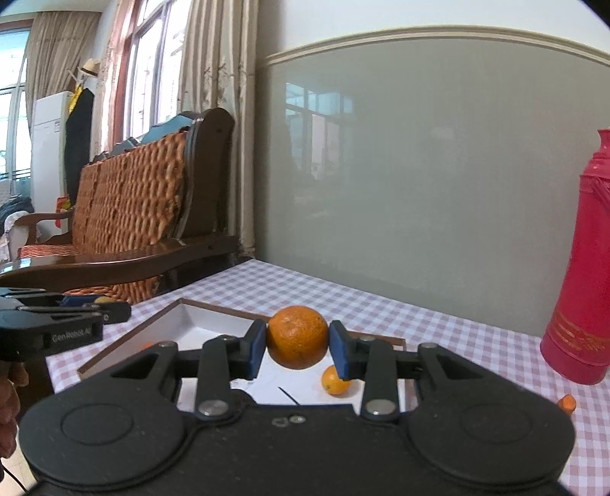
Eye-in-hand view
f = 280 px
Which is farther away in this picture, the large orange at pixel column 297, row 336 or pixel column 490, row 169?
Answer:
It would be pixel column 490, row 169.
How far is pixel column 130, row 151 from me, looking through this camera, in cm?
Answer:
94.3 centimetres.
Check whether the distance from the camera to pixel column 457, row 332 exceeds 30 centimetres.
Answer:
Yes.
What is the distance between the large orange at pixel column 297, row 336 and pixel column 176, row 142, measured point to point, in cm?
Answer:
approx 71.2 centimetres
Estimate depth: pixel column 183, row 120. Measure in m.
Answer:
Looks like 0.718 metres.
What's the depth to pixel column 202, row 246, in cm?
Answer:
63.0 centimetres, roughly.
